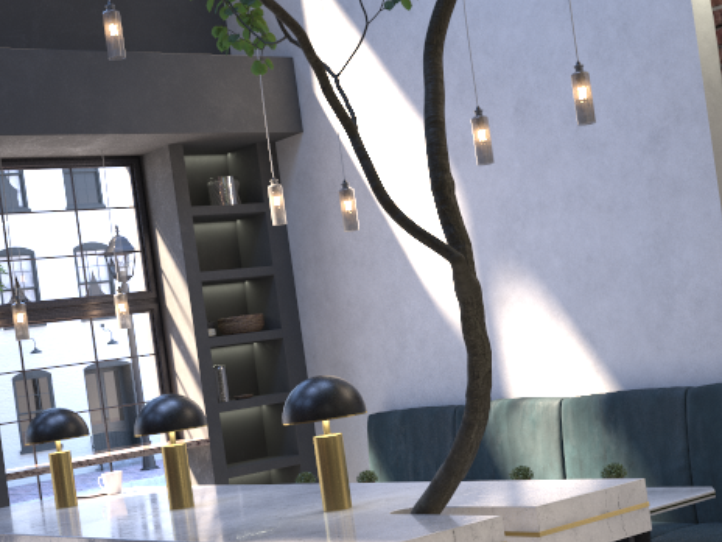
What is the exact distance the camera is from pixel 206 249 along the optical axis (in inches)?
375

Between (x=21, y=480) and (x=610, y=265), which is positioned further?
(x=21, y=480)

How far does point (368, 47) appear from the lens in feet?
28.1

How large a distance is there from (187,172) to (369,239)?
1547 mm

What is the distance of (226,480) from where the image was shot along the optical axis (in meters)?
8.93

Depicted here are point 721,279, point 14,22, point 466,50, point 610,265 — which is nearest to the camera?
point 721,279

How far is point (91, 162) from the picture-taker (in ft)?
29.9

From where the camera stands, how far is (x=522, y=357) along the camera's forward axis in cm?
763

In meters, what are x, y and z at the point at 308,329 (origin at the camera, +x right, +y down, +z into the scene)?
(-0.34, 0.39, 9.33)

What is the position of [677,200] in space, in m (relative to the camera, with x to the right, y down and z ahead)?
(1.54, -0.35, 6.63)

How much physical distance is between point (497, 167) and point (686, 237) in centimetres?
142

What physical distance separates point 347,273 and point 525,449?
2.04m

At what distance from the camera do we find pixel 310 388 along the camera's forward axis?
4.23 metres

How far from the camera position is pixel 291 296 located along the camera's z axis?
370 inches

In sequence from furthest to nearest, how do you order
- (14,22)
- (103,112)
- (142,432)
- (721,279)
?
(14,22) → (103,112) → (721,279) → (142,432)

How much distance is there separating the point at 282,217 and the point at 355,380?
1.62 metres

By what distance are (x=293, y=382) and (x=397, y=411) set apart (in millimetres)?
1150

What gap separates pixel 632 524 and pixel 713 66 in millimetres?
3292

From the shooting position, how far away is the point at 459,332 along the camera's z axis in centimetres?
805

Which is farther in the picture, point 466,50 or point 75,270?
point 75,270

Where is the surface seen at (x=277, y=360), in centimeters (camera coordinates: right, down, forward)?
(-55, 60, 939)

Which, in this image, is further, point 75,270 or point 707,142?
point 75,270

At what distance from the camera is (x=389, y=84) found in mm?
8407
